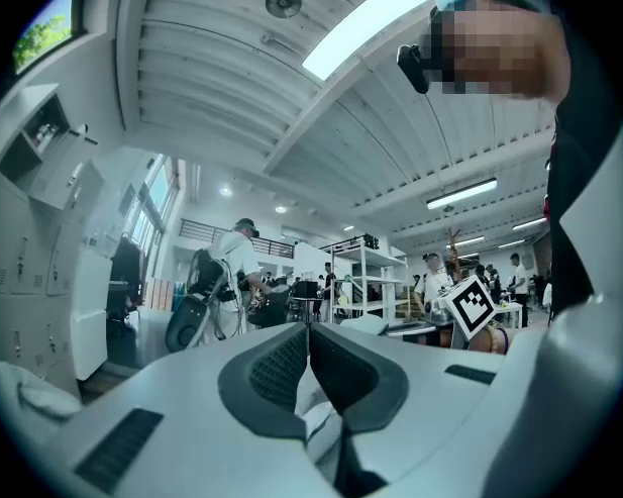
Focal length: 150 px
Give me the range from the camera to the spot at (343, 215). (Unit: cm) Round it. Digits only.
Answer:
338
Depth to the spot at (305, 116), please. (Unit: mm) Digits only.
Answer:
1260
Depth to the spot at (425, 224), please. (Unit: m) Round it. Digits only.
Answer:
3.99
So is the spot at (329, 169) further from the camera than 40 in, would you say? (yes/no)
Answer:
Yes
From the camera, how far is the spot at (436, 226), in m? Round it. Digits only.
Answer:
3.74
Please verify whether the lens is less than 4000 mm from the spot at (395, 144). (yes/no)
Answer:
Yes
